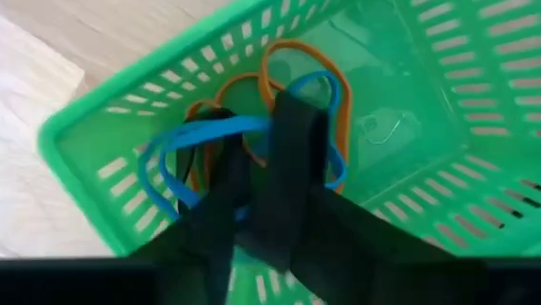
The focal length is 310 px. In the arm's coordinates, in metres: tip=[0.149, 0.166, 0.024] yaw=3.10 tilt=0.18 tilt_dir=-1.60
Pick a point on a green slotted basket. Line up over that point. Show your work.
Green slotted basket: at (474, 75)
Going straight down, the gripper lands at: (272, 191)
Offset right in the image ≈ 0.082 m
Offset up in the image ≈ 0.041 m
Image right, in the arm's axes = (cos(yaw), sin(yaw)) = (cos(3.10), sin(3.10)) = (-0.999, 0.042)
Image up, in the arm's axes = (-sin(yaw), cos(yaw)) = (-0.042, -0.999)
Move = offset right × image right + offset up × image up = 0.082 × (-0.999, 0.042) + 0.041 × (-0.042, -0.999) = (-0.084, -0.038) m
Target = tip + move = (0.149, 0.166) + (-0.084, -0.038) = (0.065, 0.128) m
Length of the move = √((-0.084)² + (-0.038)²) = 0.092 m
Already lined up (within 0.02 m)? 0.092 ≥ 0.02, so no
